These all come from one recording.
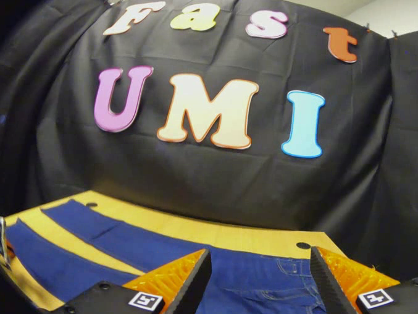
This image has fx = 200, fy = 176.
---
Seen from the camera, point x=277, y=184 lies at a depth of 68.3 cm.
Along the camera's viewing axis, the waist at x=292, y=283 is 37.5 cm out.
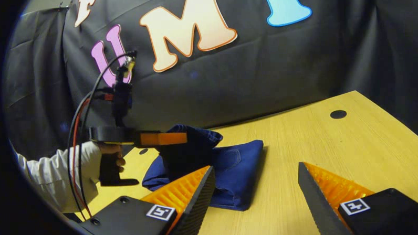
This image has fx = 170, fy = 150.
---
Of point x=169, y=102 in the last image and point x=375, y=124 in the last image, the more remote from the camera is point x=169, y=102 in the last image.
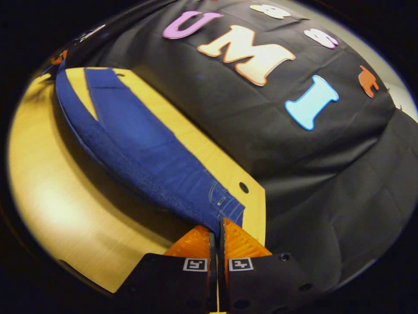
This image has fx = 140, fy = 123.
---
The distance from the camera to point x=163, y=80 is 51.4 cm.
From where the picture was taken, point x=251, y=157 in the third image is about 58.4 cm away.
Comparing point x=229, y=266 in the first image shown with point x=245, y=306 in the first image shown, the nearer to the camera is point x=245, y=306 in the first image shown.
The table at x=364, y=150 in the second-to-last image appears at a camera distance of 23.9 cm.
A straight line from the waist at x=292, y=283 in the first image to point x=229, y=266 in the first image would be 17.6 cm long.
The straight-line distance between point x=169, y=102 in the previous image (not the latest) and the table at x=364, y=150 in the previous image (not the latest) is 70.1 cm.
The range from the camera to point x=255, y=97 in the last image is 45.8 cm.
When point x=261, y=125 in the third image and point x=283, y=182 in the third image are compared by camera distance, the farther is point x=283, y=182 in the third image.
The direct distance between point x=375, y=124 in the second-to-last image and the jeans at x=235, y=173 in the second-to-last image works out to 37.8 cm.
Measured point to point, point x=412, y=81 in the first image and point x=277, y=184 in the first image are 89.7 cm apart.
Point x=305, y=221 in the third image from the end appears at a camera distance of 71.4 cm.
